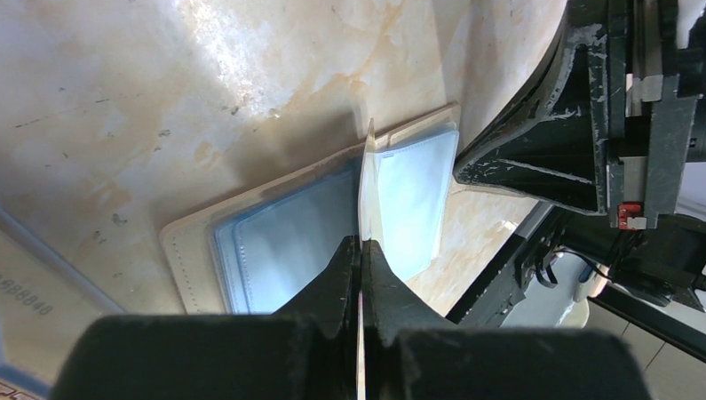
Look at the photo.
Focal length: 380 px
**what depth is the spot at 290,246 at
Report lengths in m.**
0.161 m

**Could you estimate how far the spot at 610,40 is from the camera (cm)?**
11.6 cm

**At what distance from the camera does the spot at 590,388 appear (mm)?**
29 mm

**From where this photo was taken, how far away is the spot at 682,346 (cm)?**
357.3 cm

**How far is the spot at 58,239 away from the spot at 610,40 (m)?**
0.170 m

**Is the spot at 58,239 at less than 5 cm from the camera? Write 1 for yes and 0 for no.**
0

